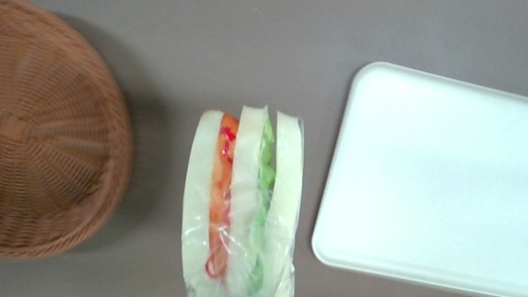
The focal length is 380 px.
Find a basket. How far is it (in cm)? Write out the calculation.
Pixel: (33, 126)
Opposite edges: (54, 16), (54, 253)
Apparent size = 253 - 16 = 237 px
Actual size ≈ 26.1 cm
Depth = focal length × actual size / apparent size = 380 × 26.1 / 237 = 41.8 cm
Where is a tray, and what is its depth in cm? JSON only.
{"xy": [462, 185], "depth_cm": 48.9}
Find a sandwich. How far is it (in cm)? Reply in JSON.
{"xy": [243, 209], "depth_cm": 13.1}
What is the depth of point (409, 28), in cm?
44.6
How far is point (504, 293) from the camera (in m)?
0.53
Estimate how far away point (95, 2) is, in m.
0.43
